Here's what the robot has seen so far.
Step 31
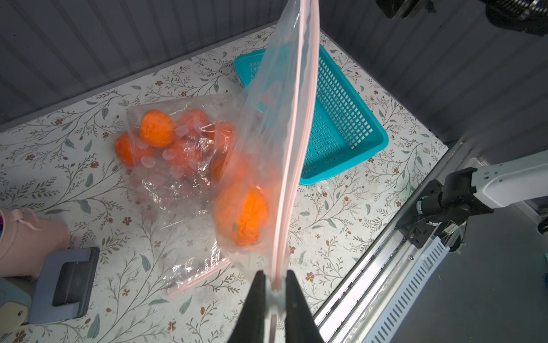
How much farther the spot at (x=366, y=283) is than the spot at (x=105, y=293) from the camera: 7.3cm.
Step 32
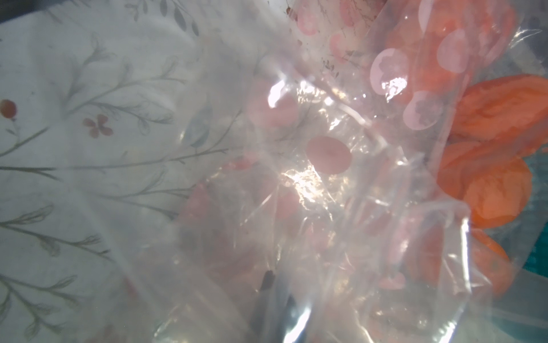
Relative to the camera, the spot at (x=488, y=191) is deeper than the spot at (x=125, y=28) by 4.1cm.
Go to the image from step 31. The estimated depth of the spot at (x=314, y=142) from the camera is 54.0cm.
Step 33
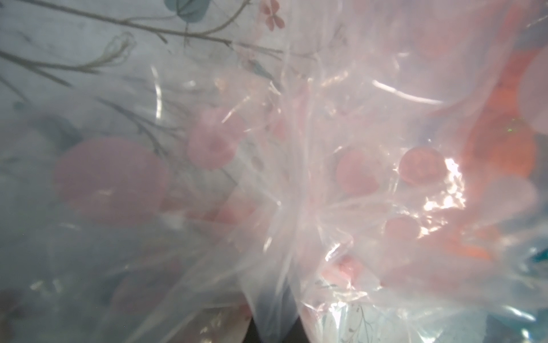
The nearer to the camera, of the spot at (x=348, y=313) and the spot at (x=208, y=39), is the spot at (x=208, y=39).
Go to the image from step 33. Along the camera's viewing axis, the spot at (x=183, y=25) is 7.5cm out.
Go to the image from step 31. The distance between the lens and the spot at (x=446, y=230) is 48.8cm.
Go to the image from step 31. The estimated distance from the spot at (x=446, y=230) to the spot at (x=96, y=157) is 86.1cm.
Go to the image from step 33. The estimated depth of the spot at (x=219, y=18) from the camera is 8.2cm.
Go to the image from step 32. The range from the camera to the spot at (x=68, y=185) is 9.6cm.
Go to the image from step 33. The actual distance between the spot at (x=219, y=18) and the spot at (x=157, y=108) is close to 4.5cm.
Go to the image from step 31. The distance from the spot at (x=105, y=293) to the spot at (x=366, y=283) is 51.3cm.
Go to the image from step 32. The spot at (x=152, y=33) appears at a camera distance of 11.7cm.
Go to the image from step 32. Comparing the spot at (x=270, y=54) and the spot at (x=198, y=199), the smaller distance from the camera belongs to the spot at (x=198, y=199).
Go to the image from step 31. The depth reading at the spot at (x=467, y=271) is 46.5cm.
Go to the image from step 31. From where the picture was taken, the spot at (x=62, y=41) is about 41.8cm away.
